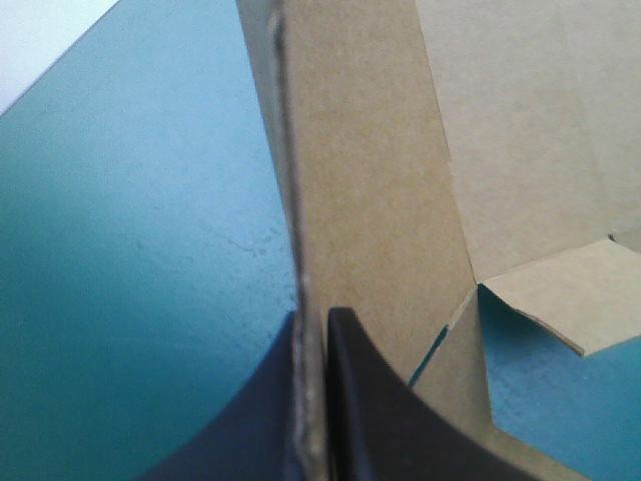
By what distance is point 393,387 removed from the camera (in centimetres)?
8.2

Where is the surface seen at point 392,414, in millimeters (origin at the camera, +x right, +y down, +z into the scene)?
(11, 29, 74)

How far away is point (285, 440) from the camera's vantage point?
67 millimetres

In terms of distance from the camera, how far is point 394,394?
80 mm

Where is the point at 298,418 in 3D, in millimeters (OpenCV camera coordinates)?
(-3, 30, 75)

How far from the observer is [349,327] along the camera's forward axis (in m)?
0.104

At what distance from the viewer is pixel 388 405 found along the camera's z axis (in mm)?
76

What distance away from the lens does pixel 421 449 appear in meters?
0.064

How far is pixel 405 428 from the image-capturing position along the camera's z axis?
0.229 ft

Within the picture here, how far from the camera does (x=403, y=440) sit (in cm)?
6.7

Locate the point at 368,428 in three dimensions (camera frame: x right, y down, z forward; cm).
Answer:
(0.7, 3.0, 7.0)

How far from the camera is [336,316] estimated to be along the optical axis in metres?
0.111
